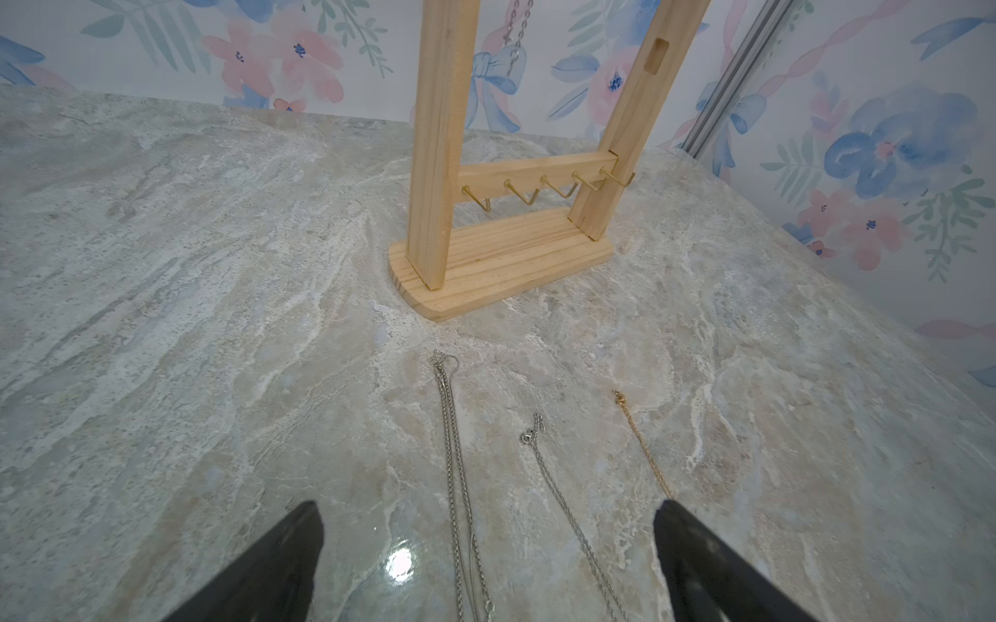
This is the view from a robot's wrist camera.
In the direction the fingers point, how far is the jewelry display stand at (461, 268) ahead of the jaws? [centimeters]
23.4
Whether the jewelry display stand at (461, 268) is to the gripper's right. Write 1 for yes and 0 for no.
0
